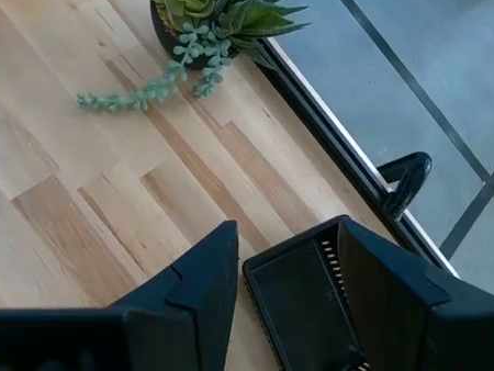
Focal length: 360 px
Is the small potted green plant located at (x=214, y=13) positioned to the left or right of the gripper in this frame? Left.
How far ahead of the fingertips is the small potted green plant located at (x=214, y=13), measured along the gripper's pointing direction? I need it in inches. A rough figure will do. 10in.
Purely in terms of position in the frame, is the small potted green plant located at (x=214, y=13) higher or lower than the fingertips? Higher.
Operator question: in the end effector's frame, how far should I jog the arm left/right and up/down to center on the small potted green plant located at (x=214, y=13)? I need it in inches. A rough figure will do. Left 2in; up 3in.
